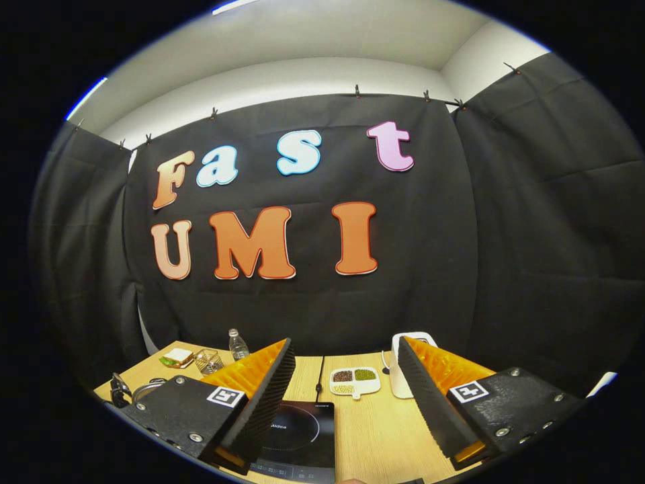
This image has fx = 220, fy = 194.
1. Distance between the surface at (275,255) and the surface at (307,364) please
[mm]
470 millimeters
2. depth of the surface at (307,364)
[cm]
64.8 centimeters
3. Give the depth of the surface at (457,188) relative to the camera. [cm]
73.7 centimeters
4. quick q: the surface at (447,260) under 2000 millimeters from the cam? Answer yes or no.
Yes
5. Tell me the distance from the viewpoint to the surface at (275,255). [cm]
77.2 centimeters
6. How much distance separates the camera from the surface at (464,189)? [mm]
735 millimeters
